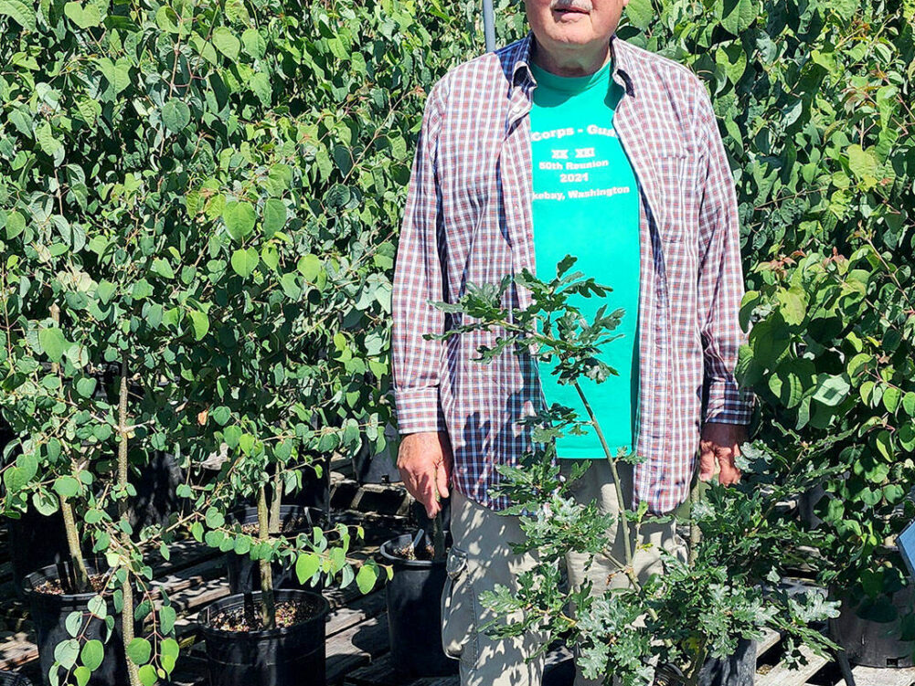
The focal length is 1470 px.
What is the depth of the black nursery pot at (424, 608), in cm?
376.4
